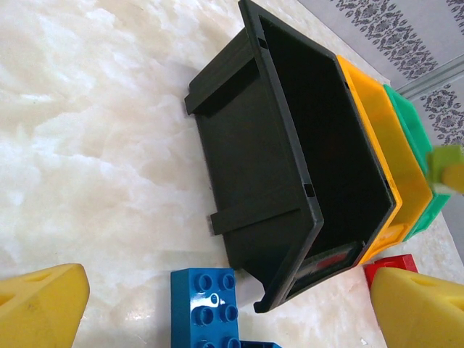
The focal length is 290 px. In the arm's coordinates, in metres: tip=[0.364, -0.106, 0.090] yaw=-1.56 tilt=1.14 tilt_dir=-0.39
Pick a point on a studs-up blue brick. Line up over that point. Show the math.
Studs-up blue brick: pixel (204, 302)
Going straight down, the gripper lands at: (130, 301)
Gap right in the image: about 0.031 m
Gap up in the image: about 0.001 m
Image right, in the arm's axes = (cos(yaw), sin(yaw)) = (cos(-1.56), sin(-1.56)) = (0.011, -1.000)
Image up, in the arm's axes = (-sin(yaw), cos(yaw)) = (1.000, 0.011)
Move = gap right * image right + gap up * image up = 0.031 * (0.011, -1.000) + 0.001 * (1.000, 0.011) = (0.001, -0.031) m
Target = tip + move = (0.364, -0.106) + (0.001, -0.031) = (0.365, -0.137) m
Distance to move = sqrt(0.001^2 + (-0.031)^2) = 0.031 m
Lined up before the move (within 0.02 m)? 0.031 >= 0.02, so no
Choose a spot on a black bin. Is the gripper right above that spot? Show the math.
Black bin: pixel (303, 196)
Going straight down, the gripper lands at: (130, 301)
Gap right in the image: about 0.043 m
Gap up in the image: about 0.045 m
Image right, in the arm's axes = (cos(yaw), sin(yaw)) = (cos(-1.56), sin(-1.56)) = (0.011, -1.000)
Image up, in the arm's axes = (-sin(yaw), cos(yaw)) = (1.000, 0.011)
Move = gap right * image right + gap up * image up = 0.043 * (0.011, -1.000) + 0.045 * (1.000, 0.011) = (0.045, -0.043) m
Target = tip + move = (0.364, -0.106) + (0.045, -0.043) = (0.409, -0.149) m
Distance to move = sqrt(0.045^2 + (-0.043)^2) = 0.062 m
Lined up (within 0.02 m)? 0.062 >= 0.02, so no
